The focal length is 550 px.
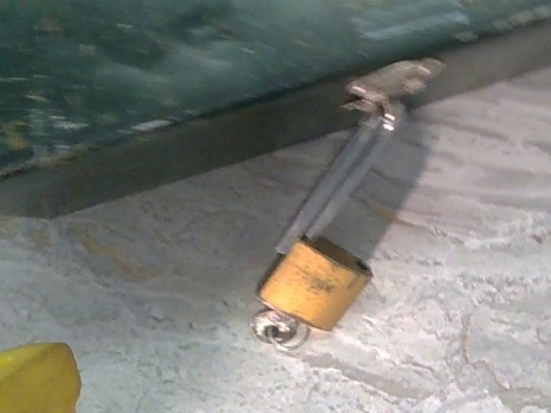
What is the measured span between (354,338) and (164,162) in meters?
0.093

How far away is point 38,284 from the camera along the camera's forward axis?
0.650 ft

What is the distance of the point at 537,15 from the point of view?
0.114 meters

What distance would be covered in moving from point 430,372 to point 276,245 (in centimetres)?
7.1

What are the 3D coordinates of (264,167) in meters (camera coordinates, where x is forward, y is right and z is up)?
(0.199, -0.004, 0.014)

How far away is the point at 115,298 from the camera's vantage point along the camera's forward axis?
0.197m

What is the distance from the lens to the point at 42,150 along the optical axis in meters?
0.113

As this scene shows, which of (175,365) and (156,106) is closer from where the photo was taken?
(156,106)

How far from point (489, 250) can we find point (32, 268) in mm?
161

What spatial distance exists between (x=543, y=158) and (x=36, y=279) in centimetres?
18.8

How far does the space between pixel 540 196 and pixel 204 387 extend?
140 mm

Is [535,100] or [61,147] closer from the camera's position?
[61,147]

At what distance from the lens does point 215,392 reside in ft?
0.639

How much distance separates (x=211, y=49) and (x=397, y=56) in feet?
0.130

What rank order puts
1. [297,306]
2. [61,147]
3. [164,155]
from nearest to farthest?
[61,147]
[164,155]
[297,306]

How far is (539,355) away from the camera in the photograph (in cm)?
19.3

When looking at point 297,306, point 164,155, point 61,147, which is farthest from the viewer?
point 297,306

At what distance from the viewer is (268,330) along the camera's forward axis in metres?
0.194

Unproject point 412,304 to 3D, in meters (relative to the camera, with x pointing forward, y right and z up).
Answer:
(0.195, 0.050, -0.035)

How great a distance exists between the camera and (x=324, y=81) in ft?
0.377

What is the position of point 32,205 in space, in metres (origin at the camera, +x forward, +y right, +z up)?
(0.165, -0.069, 0.001)

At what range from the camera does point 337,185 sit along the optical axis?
18.2 cm

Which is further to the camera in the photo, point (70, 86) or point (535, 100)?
point (535, 100)
